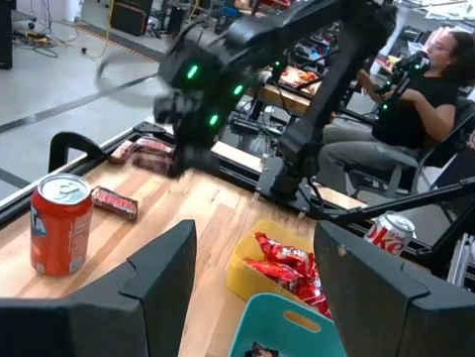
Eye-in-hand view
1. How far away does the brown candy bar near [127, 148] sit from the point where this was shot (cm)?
about 67.8 centimetres
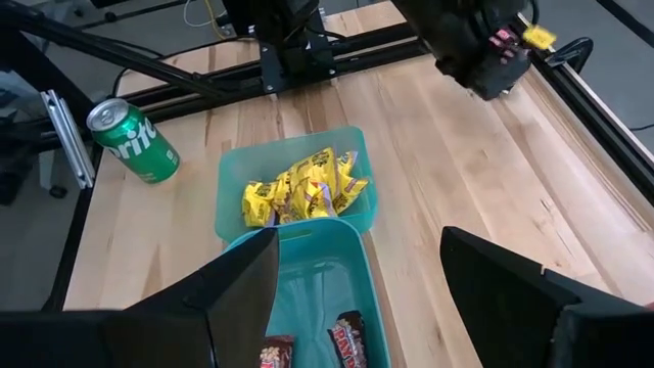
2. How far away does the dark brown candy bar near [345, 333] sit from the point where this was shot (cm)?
about 33.9 centimetres
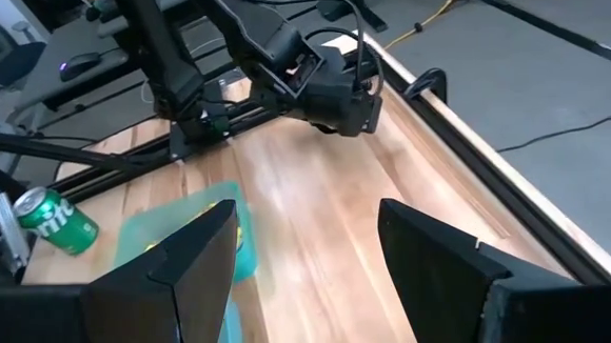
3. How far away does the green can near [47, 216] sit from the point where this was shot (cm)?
about 51.1 centimetres
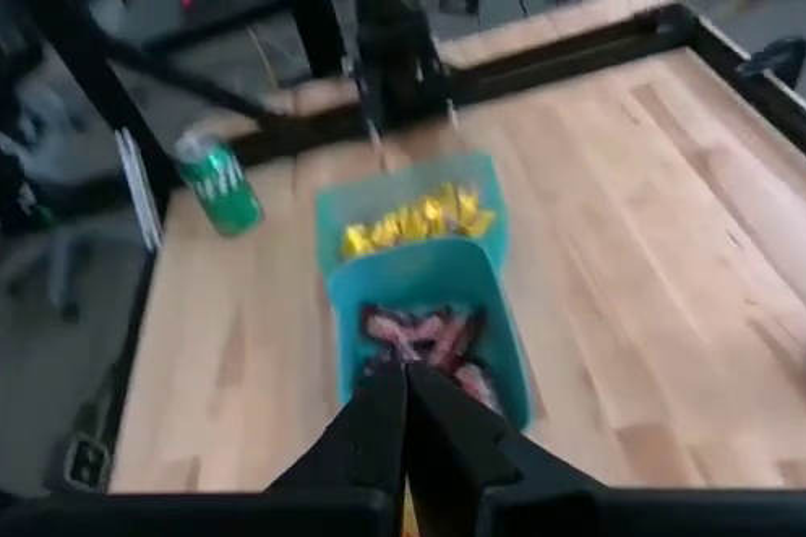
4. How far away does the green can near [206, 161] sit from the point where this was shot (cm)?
about 58.3 centimetres
